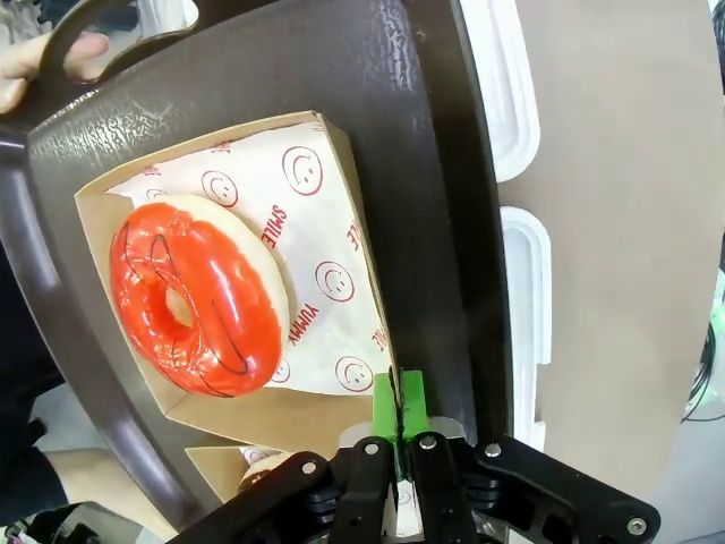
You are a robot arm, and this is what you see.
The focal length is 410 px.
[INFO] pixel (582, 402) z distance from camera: 48.4cm
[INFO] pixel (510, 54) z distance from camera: 32.3cm
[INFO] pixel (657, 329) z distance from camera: 43.1cm
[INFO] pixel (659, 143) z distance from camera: 34.3cm
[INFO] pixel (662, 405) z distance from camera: 47.3cm
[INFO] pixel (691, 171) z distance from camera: 34.6cm
